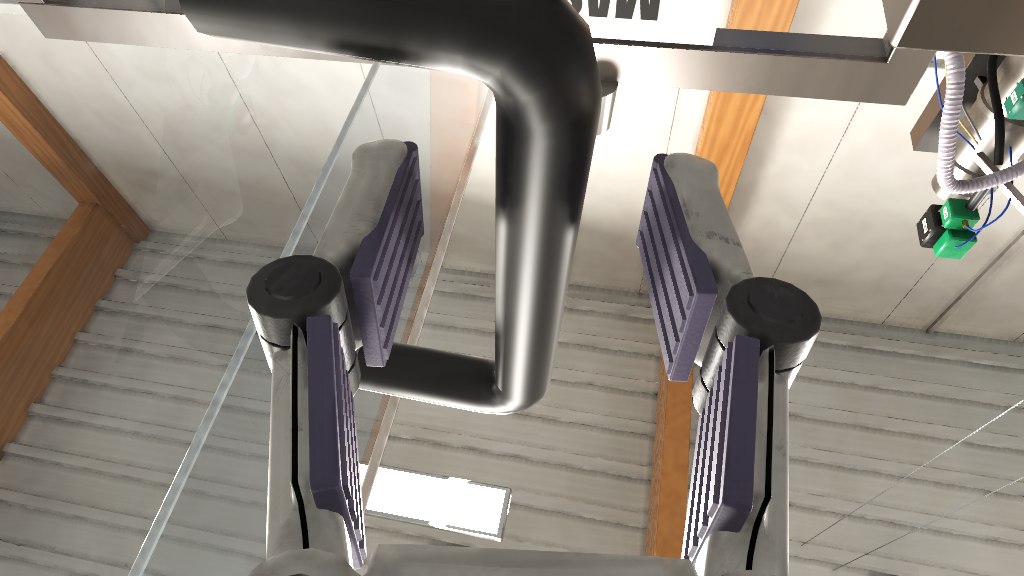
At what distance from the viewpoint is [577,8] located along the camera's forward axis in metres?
0.993

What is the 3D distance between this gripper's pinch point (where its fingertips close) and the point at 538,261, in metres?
0.008

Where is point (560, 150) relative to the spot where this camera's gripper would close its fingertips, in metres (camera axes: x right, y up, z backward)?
(0.004, 0.010, 0.030)

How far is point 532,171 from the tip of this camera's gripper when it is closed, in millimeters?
27

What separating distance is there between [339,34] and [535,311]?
3.05 inches

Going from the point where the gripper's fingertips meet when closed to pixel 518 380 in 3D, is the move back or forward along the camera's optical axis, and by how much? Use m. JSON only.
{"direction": "forward", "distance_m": 0.048}

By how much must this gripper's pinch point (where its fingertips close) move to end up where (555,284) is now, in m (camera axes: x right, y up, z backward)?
(0.005, -0.012, -0.007)

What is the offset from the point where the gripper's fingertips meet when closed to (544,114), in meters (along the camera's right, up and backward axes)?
(0.001, 0.014, 0.037)

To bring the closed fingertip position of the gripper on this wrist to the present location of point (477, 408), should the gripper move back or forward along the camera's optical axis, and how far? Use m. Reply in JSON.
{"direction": "forward", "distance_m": 0.074}

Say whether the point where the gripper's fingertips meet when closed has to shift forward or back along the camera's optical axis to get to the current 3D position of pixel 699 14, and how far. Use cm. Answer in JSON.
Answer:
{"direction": "forward", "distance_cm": 82.6}

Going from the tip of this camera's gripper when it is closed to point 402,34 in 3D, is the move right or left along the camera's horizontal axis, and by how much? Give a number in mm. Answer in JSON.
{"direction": "left", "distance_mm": 20}

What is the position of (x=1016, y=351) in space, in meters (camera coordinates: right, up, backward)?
(4.676, -0.589, -5.921)

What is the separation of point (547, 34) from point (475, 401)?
5.44 inches

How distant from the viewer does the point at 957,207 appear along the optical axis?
8.001ft

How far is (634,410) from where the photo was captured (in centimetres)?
583.7

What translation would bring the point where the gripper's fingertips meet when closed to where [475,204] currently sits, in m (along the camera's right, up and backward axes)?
(-0.338, 0.750, -5.697)

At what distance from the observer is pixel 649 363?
608.3 centimetres

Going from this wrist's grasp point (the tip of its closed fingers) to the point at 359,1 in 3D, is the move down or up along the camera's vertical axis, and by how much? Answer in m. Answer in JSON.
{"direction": "up", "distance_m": 0.027}

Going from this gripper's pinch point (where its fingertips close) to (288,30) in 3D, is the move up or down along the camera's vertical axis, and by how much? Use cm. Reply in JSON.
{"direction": "up", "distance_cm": 2.5}
